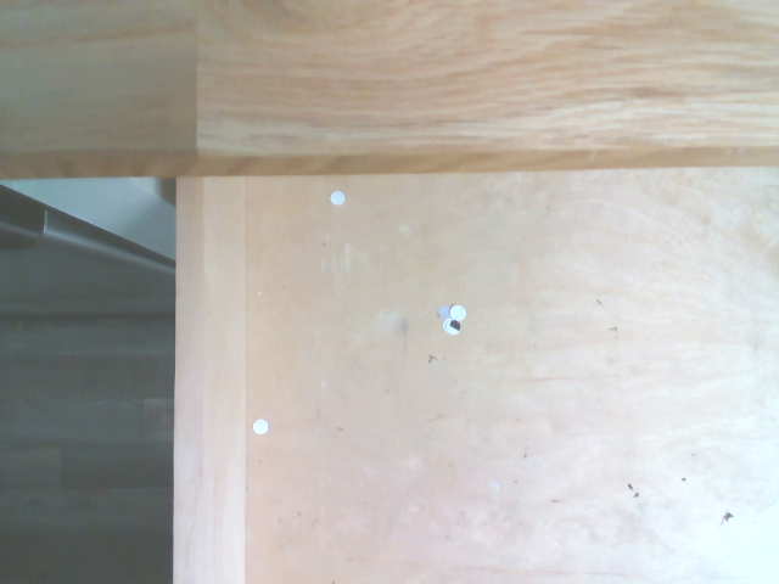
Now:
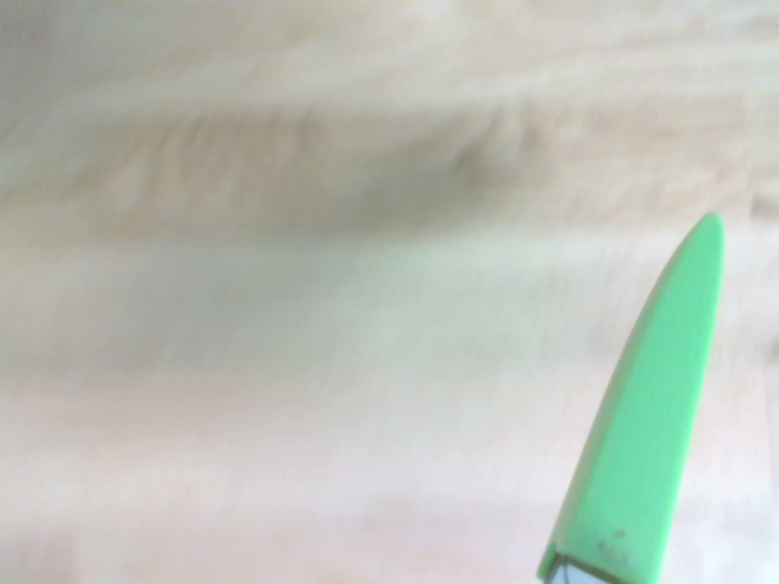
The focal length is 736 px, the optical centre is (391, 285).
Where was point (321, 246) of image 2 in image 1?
out of view
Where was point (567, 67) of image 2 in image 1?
out of view
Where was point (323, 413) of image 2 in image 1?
out of view
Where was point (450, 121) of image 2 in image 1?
out of view
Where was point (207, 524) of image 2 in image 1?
out of view
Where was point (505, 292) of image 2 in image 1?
out of view
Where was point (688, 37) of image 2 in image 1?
out of view
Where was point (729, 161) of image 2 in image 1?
out of view
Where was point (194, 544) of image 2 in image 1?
out of view
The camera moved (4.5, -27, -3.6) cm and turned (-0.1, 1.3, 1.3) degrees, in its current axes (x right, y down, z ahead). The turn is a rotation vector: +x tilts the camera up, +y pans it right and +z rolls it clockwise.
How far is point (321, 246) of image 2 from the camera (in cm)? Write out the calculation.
Match in image 1: out of view, so can't triangulate
Depth ≈ 27.6 cm
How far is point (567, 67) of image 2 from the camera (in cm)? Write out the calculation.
Match in image 1: out of view, so can't triangulate
Depth ≈ 27.8 cm
